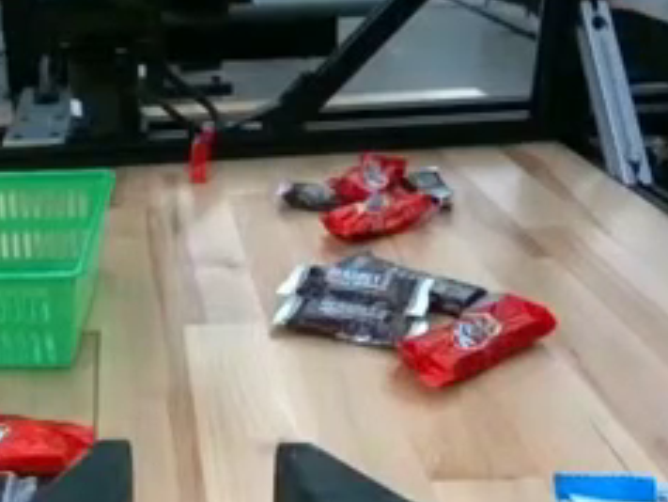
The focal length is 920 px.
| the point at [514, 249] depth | 58.2 centimetres |
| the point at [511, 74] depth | 91.8 centimetres |
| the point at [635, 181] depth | 70.0 centimetres |
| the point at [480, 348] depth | 44.6 centimetres |
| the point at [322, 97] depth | 74.2 centimetres |
